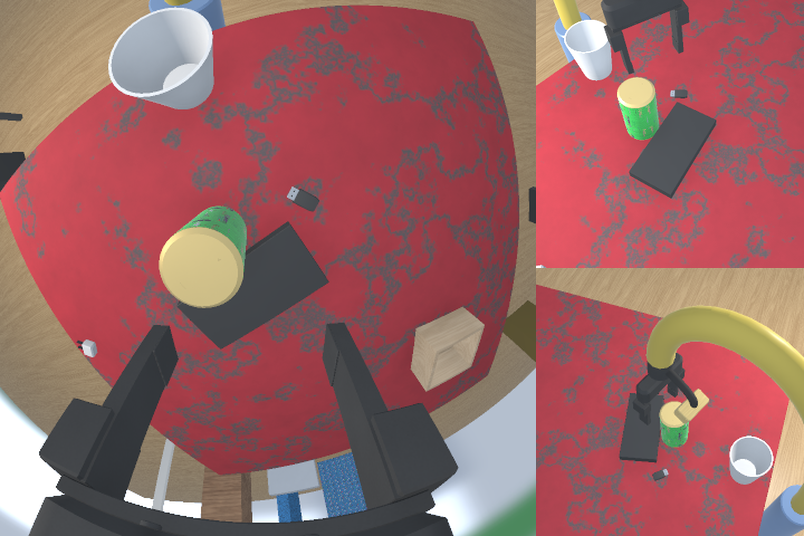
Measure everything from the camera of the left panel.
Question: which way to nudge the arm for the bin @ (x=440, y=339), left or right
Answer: right

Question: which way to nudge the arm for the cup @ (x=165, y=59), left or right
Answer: left

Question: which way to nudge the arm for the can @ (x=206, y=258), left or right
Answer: left

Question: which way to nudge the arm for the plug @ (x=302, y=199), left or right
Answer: right

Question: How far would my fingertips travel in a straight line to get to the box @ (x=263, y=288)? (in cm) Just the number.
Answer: 18.2

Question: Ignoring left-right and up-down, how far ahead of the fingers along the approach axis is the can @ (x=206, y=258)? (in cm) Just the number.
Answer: 7.0

